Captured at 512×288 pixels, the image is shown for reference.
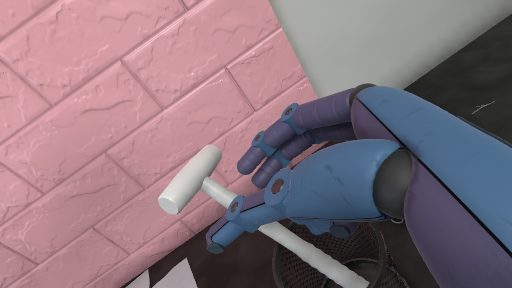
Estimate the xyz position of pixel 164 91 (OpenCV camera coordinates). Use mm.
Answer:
(-120, -69, 344)

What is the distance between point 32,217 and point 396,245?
0.460 meters

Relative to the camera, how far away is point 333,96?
0.470ft

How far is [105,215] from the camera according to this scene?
15.41 inches

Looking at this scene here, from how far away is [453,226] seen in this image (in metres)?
0.060

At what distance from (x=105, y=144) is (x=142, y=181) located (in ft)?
0.239

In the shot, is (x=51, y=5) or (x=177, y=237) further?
(x=177, y=237)

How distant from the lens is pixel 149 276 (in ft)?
1.390

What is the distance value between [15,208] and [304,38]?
45.7cm

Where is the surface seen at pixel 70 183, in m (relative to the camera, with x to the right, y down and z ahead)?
(-0.253, 0.054, 0.359)

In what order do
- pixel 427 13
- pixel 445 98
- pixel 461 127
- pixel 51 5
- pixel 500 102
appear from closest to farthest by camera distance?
1. pixel 461 127
2. pixel 51 5
3. pixel 500 102
4. pixel 445 98
5. pixel 427 13

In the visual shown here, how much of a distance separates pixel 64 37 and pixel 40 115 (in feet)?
0.328

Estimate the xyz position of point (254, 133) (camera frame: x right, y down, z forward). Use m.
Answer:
(-0.002, -0.016, 0.401)

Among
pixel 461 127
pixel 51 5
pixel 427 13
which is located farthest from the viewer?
pixel 427 13

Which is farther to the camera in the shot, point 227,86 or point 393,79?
point 393,79

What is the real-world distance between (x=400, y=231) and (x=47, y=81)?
0.422m

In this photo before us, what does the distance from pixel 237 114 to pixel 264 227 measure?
0.213m

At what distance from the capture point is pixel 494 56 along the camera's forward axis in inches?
14.88

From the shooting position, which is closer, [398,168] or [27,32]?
[398,168]

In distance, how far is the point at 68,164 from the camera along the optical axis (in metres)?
0.349

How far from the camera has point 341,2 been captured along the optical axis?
36.4 centimetres

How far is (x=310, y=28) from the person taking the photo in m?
0.367

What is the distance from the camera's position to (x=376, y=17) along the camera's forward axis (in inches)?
15.19
